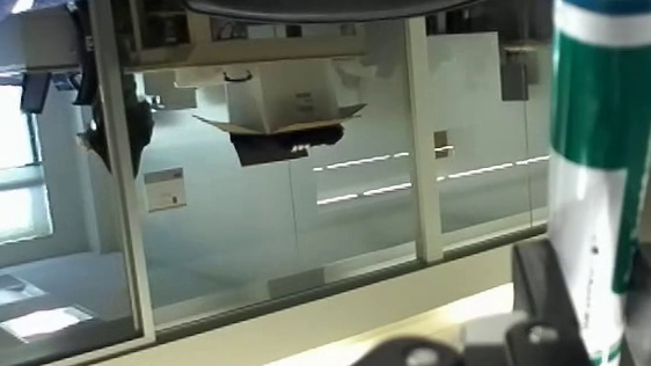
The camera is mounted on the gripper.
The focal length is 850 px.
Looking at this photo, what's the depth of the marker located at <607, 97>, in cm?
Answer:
13.6
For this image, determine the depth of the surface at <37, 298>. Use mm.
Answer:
4550
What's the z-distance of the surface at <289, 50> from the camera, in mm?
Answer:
4039
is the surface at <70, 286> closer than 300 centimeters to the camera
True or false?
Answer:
False.
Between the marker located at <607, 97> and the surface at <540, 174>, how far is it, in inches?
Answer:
247.9
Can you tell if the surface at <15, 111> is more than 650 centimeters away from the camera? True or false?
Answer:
False.
